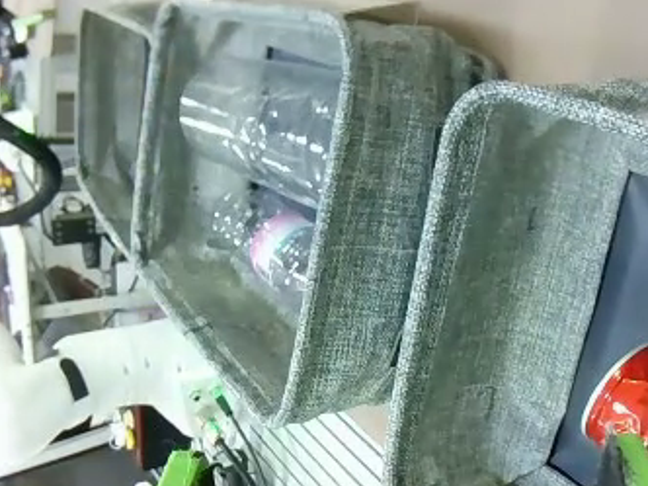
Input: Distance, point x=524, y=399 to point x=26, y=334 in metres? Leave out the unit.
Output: 2.110
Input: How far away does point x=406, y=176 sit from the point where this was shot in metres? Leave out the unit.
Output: 0.345
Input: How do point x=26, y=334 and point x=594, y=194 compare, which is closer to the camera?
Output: point x=594, y=194
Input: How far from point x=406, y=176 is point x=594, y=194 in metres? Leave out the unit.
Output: 0.092
